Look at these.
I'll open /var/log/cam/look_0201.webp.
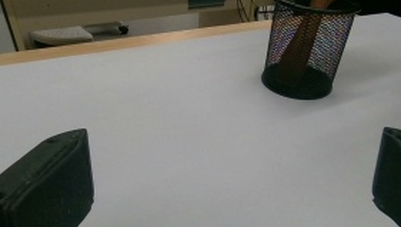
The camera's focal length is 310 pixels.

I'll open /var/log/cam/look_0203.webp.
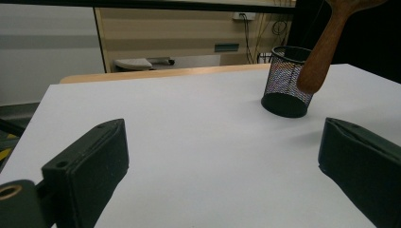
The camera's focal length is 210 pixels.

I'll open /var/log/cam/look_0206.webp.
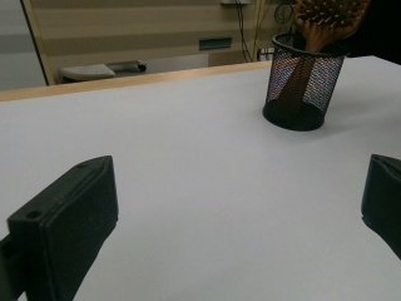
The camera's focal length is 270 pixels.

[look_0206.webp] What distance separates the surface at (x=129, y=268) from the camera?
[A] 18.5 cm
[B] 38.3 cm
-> [A]
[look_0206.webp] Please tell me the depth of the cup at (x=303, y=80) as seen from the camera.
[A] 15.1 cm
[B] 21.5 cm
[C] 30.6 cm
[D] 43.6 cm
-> [C]
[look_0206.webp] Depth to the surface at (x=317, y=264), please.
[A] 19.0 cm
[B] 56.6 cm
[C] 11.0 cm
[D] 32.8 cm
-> [A]
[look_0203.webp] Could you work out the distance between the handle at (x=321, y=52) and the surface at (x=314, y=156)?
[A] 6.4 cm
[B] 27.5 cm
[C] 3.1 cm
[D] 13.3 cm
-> [D]
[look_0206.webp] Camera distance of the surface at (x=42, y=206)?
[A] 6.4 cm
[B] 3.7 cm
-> [A]
